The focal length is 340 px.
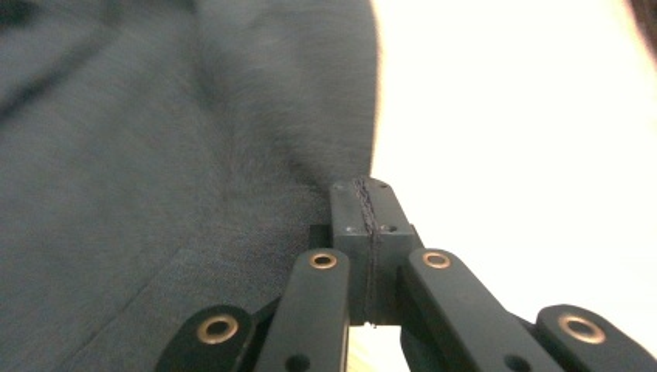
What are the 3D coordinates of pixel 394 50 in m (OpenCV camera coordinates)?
(0.046, -0.093, 0.231)

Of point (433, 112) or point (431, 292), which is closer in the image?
point (431, 292)

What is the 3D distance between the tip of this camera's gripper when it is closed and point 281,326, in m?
0.061

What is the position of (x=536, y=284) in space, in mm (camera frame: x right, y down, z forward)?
(108, 51, 174)

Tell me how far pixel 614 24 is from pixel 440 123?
0.555 feet

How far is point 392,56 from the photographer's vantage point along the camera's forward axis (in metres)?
0.229

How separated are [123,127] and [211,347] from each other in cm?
18.9

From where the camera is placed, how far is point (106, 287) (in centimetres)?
16.9

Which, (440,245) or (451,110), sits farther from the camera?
(451,110)

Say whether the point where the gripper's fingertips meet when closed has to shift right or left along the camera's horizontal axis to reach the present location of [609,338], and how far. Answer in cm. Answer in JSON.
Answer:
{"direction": "right", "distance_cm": 3.8}

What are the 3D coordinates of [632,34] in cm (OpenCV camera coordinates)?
(22.3, -11.0, 24.6)

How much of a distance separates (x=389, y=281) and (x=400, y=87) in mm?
164

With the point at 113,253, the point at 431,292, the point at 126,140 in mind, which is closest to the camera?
the point at 431,292

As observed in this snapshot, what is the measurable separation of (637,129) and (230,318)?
10.65 inches

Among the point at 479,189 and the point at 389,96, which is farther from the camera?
the point at 389,96

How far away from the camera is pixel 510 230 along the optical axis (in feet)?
0.605

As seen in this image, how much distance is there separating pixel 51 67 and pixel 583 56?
14.04 inches

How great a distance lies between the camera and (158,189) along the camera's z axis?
189 mm

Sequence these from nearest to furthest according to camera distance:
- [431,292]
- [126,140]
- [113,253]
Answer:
[431,292] < [113,253] < [126,140]

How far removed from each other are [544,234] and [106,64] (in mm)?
283

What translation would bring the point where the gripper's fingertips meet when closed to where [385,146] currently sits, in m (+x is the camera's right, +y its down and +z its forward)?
(0.025, -0.030, 0.090)

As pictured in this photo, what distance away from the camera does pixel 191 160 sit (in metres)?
0.196

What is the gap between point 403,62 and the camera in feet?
0.745

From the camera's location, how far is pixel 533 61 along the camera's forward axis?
0.233 metres

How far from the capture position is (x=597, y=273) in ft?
0.580

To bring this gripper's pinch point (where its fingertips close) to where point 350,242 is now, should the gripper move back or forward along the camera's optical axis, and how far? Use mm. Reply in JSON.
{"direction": "back", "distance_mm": 28}

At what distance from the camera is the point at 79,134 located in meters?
0.196
